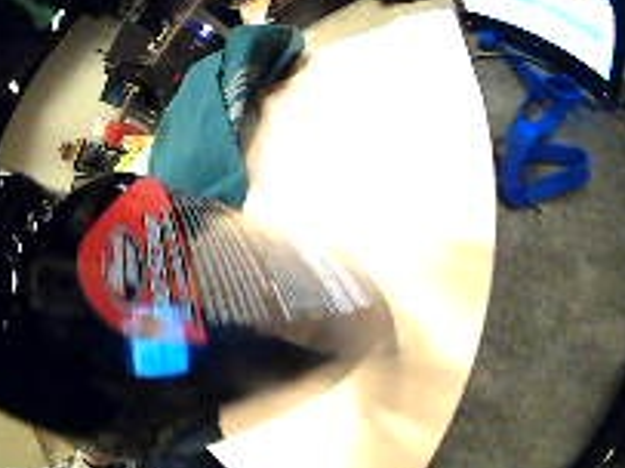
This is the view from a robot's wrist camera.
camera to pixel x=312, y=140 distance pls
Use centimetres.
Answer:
Around 18.8 centimetres
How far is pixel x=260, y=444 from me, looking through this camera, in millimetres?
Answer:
Around 142 millimetres
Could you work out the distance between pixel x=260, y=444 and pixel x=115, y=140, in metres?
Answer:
Around 0.602 metres
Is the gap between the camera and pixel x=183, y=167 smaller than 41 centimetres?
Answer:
Yes
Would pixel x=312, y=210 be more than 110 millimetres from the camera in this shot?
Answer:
Yes
